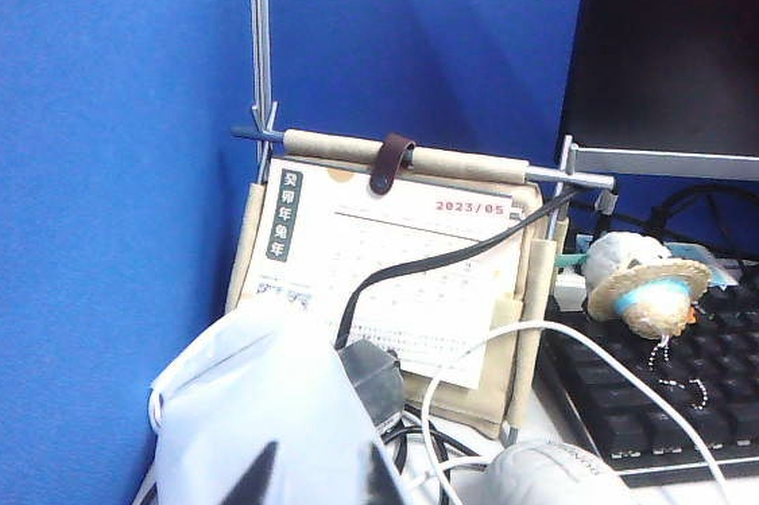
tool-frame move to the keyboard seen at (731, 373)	Right: 21.5cm, down: 18.5cm, forward: 21.0cm.
